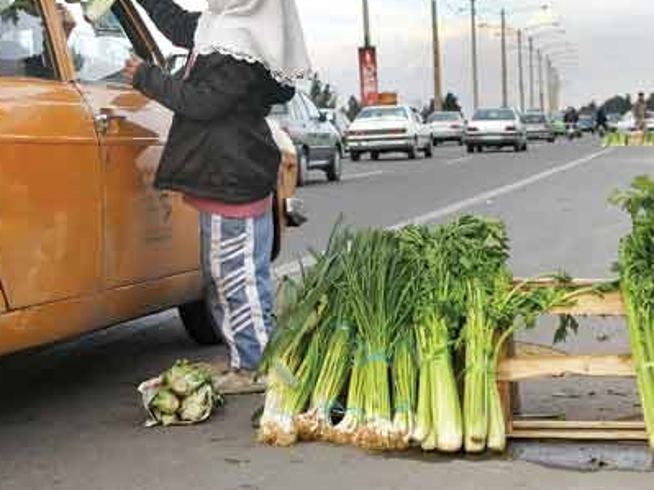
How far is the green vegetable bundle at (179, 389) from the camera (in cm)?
545.7
